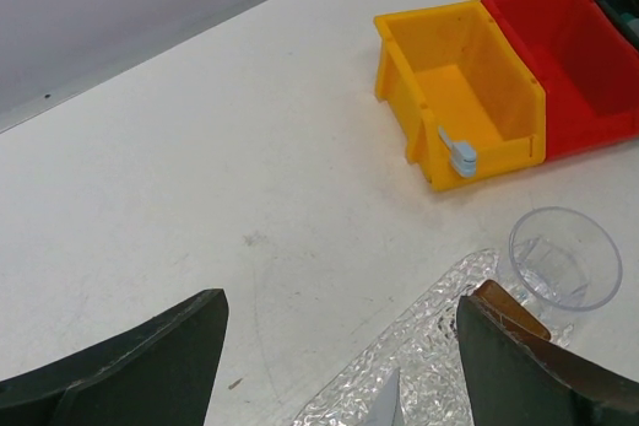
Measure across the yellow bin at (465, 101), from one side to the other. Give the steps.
Real size ≈ 13.7 cm
Opposite edges: (392, 109), (529, 70)
Size in pixels = sqrt((529 - 392)^2 + (109 - 70)^2) = 142 px
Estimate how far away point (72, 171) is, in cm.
46.0
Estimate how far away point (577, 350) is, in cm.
41.2
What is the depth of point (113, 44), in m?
0.540
